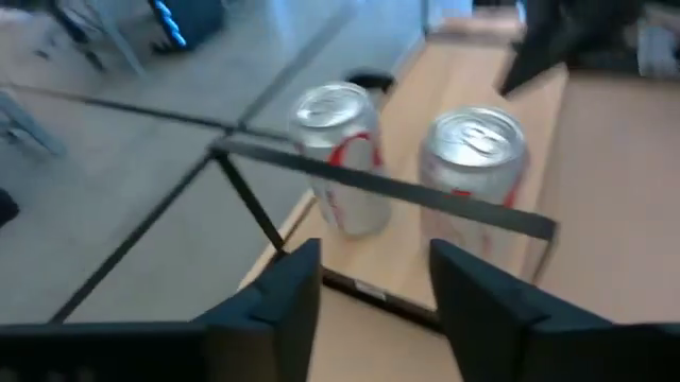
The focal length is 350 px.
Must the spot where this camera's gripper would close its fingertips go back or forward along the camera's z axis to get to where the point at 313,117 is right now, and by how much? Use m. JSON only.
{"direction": "forward", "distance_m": 0.118}

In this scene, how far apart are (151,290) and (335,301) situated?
1306mm

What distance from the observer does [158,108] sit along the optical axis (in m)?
2.33

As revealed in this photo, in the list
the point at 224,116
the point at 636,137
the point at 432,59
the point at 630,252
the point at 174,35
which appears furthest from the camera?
the point at 174,35

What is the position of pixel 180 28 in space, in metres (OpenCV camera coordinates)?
(-1.277, -1.304, 2.671)

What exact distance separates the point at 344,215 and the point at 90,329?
249 millimetres

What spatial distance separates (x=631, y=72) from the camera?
0.43 m

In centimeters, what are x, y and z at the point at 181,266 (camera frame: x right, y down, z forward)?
(-66.0, 29.6, 139.5)

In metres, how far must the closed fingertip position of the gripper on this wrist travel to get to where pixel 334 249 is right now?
0.18

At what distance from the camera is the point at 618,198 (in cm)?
32.5

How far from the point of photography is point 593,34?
0.692 feet

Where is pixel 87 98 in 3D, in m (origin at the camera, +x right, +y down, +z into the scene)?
(-1.937, -0.731, 2.580)

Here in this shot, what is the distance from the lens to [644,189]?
32.6 centimetres

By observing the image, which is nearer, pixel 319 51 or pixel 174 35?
pixel 319 51

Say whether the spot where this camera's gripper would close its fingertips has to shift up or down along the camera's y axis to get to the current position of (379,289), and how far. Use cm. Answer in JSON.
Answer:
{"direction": "down", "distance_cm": 5.4}

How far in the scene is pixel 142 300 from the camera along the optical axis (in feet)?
4.34

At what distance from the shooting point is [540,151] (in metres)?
0.32

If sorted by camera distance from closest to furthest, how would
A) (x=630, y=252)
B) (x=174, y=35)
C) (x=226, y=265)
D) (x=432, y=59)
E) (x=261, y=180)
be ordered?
(x=630, y=252) < (x=432, y=59) < (x=226, y=265) < (x=261, y=180) < (x=174, y=35)

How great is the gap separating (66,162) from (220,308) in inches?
105.19

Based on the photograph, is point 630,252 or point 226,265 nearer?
point 630,252

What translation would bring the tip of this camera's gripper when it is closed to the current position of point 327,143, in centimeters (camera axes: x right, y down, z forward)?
(-2.0, -5.2, 11.3)

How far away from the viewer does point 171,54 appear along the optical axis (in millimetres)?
2916

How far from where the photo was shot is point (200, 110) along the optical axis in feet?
7.21

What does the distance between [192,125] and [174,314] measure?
4.062 feet

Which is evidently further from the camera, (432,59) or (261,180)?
(261,180)

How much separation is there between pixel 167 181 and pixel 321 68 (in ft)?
3.81

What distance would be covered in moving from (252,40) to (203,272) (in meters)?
2.08
